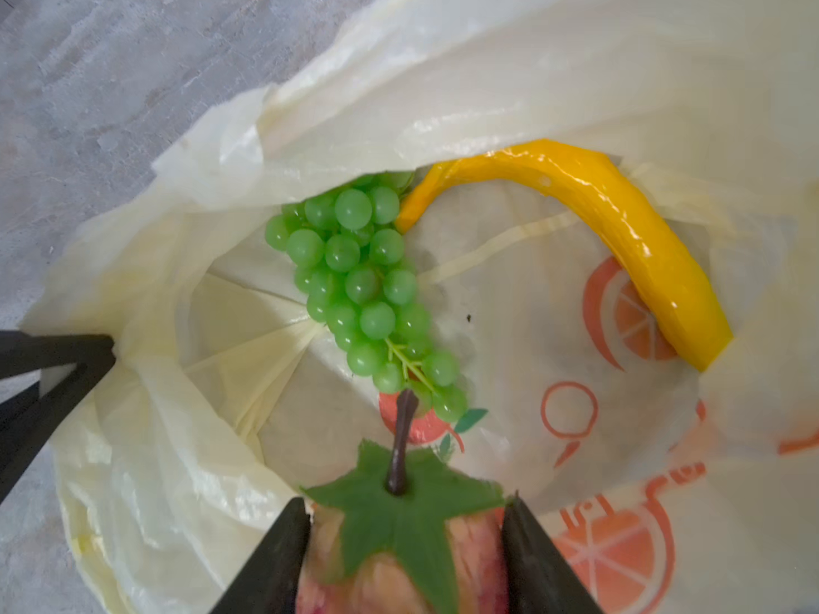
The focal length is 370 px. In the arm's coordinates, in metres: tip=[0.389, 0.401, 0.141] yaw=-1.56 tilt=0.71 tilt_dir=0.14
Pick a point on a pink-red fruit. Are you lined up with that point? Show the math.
Pink-red fruit: pixel (386, 579)
Going straight down, the gripper lands at: (400, 519)
Gap right in the picture ~ 0.001 m
Gap up in the picture ~ -0.001 m
Picture right, in the arm's axes = (cos(yaw), sin(yaw)) = (cos(-1.56), sin(-1.56)) = (0.011, -1.000)
Picture up, in the arm's axes = (-sin(yaw), cos(yaw)) = (1.000, 0.011)
Move = gap right * picture right + gap up * picture up = 0.001 * (0.011, -1.000) + (-0.001) * (1.000, 0.011) = (-0.001, -0.001) m
Goal = tip + move = (0.389, 0.401) + (-0.001, -0.001) = (0.388, 0.400) m
Length of the move = sqrt((-0.001)**2 + (-0.001)**2) = 0.001 m
Lined up (within 0.02 m)? 0.001 < 0.02, so yes
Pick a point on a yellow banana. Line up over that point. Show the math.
Yellow banana: pixel (642, 235)
Going straight down, the gripper lands at: (400, 519)
Gap right in the picture ~ 0.112 m
Gap up in the picture ~ 0.102 m
Picture right, in the arm's axes = (cos(yaw), sin(yaw)) = (cos(-1.56), sin(-1.56)) = (0.011, -1.000)
Picture up, in the arm's axes = (-sin(yaw), cos(yaw)) = (1.000, 0.011)
Move = gap right * picture right + gap up * picture up = 0.112 * (0.011, -1.000) + 0.102 * (1.000, 0.011) = (0.103, -0.111) m
Goal = tip + move = (0.389, 0.401) + (0.103, -0.111) = (0.492, 0.290) m
Length of the move = sqrt(0.103**2 + (-0.111)**2) = 0.151 m
Already lined up (within 0.02 m)? 0.151 >= 0.02, so no
